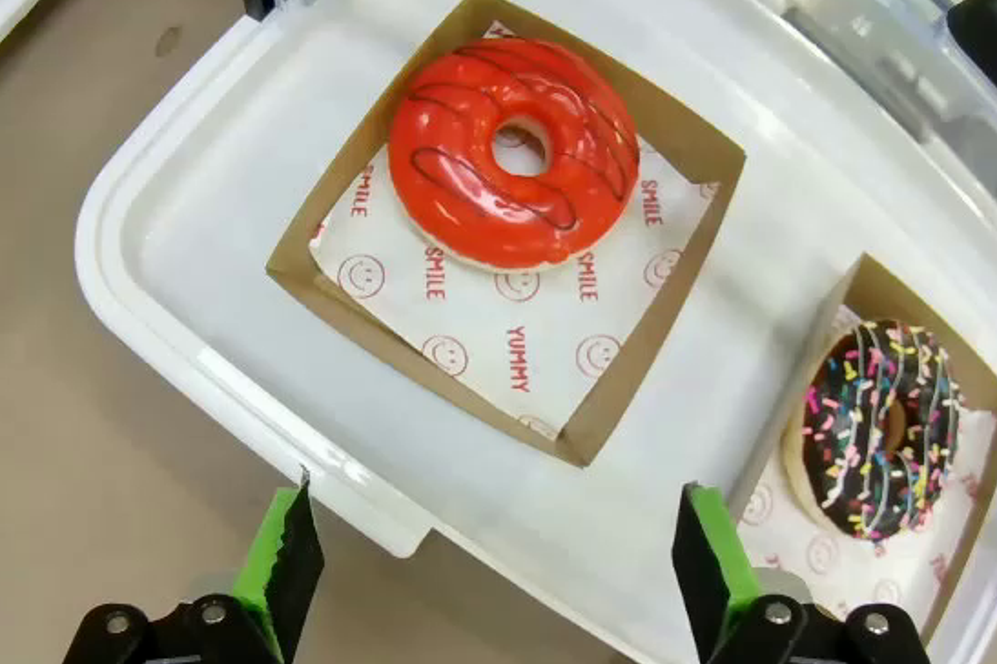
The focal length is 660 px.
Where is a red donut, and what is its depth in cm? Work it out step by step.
Pixel: (503, 221)
Edge pixels: (426, 68), (596, 238)
Span in pixels = sqrt((596 - 426)^2 + (238 - 68)^2) = 240 px
Physical span: about 8.7 cm
Depth = focal length * physical span / span in pixels = 660 * 8.7 / 240 = 23.9 cm
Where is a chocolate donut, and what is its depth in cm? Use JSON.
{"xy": [868, 451], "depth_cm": 22.3}
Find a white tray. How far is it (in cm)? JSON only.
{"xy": [186, 212], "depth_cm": 23.6}
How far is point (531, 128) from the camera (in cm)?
23.7
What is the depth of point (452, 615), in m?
0.236
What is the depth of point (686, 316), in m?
0.262
